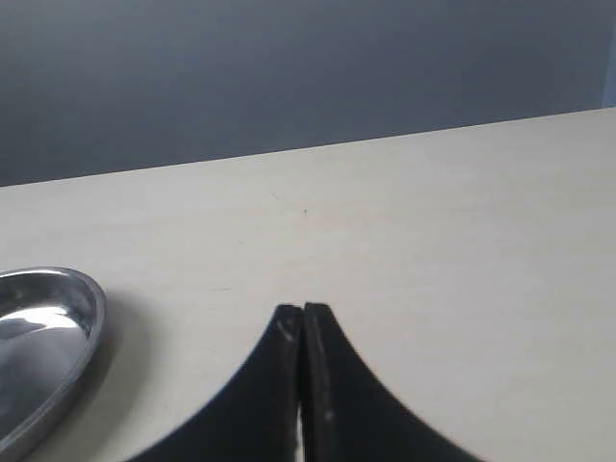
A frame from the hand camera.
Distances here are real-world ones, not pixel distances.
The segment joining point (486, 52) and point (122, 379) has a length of 76.1 cm.
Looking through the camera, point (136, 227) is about 51.8 cm away.
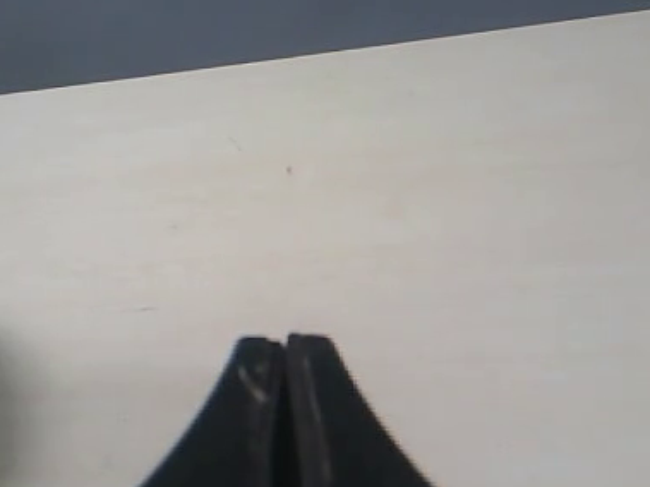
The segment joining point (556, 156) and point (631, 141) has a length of 4.2 cm.
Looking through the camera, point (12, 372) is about 38.4 cm away.
